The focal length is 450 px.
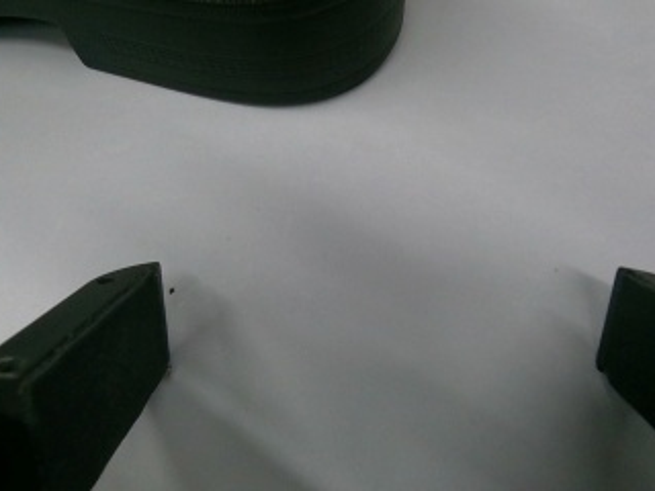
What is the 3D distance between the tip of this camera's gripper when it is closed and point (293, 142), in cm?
4.2

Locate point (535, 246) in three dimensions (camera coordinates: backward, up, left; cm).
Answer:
(-10.7, 0.0, -5.1)

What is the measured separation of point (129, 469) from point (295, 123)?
0.298 ft

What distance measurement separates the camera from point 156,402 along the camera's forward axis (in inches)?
3.26

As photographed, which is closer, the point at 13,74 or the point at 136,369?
the point at 136,369

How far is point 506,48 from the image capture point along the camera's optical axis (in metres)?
0.136

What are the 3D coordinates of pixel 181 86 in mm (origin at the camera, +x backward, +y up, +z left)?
(-129, 46, 42)

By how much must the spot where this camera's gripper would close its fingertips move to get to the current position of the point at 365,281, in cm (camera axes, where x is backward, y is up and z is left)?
(0.8, -0.2, 0.2)

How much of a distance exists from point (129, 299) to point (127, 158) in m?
0.065

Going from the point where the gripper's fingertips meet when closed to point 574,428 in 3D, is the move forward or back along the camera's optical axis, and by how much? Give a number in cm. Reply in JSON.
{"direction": "back", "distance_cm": 3.4}

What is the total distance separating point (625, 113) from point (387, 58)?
70mm

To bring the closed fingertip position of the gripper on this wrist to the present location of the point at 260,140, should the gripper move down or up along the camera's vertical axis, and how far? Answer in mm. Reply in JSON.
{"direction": "up", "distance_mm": 36}

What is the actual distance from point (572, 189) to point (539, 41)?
5.5cm

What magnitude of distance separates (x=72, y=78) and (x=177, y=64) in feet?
0.125

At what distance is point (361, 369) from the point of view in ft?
0.315

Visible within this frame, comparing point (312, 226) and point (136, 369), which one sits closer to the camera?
point (136, 369)

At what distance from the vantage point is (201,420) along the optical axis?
0.266 feet

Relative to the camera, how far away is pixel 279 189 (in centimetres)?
11.6

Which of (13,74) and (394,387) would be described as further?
(13,74)

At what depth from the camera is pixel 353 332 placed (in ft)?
0.326

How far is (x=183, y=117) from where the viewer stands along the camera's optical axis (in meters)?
0.127

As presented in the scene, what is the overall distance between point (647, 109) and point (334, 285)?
10.4 cm

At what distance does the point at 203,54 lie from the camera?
0.116 m

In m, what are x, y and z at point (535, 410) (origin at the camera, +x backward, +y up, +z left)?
(-0.091, -0.034, -0.043)

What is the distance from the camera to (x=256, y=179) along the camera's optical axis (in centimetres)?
11.8
